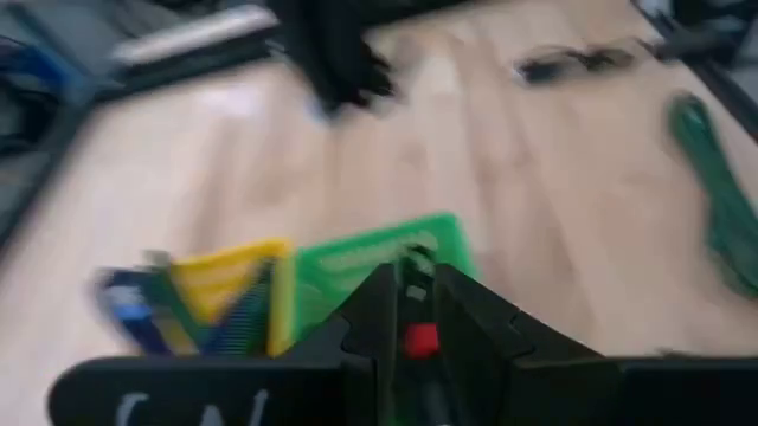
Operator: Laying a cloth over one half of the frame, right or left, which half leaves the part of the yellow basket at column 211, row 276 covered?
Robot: Left.
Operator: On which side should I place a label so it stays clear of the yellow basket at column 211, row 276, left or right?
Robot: Right.
